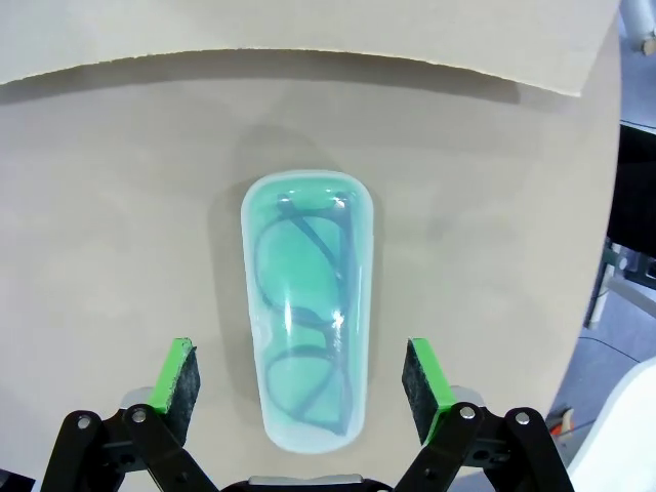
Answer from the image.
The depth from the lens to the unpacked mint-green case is 190 millimeters.
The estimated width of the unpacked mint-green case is 67 millimeters.
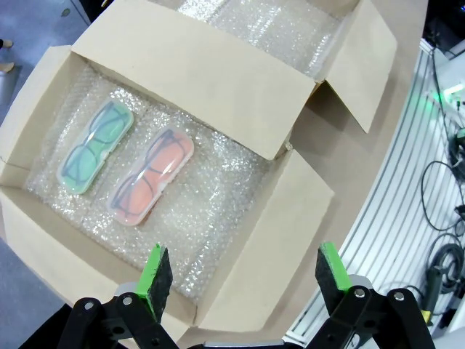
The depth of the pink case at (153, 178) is 394 millimeters.
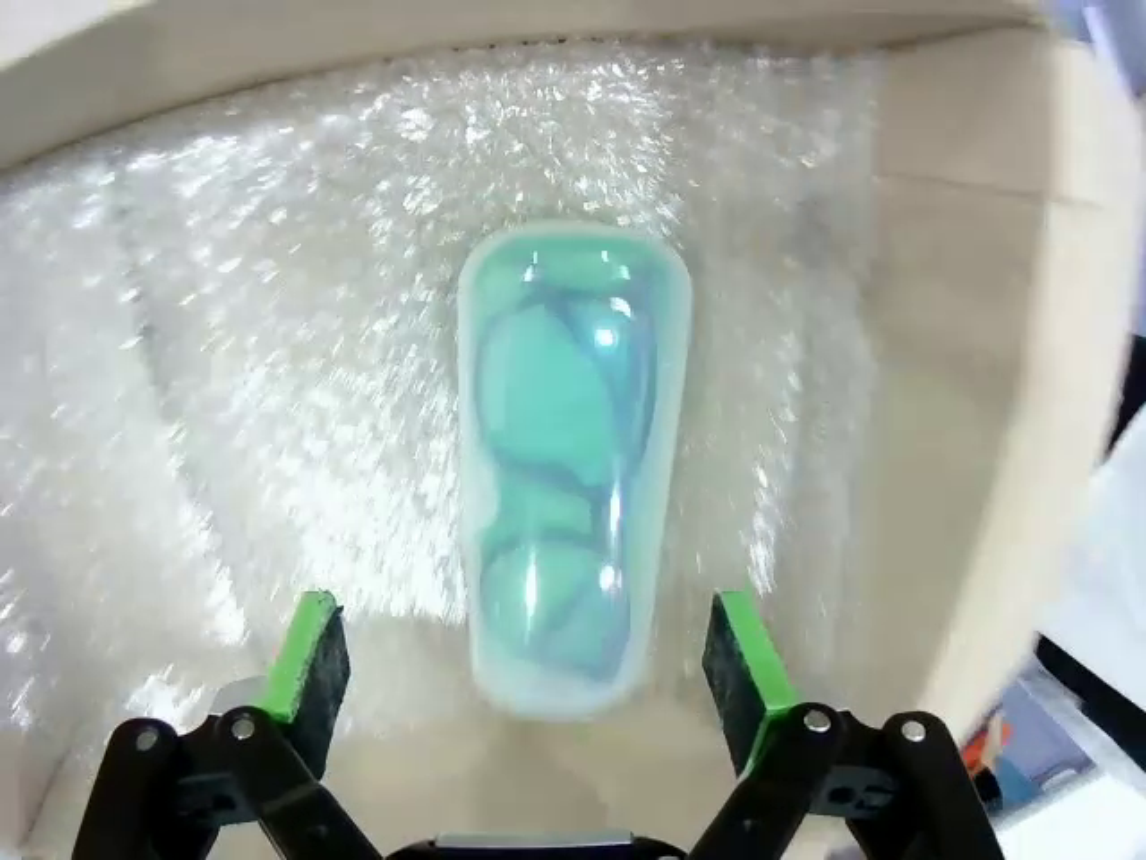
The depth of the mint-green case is 180 millimeters.
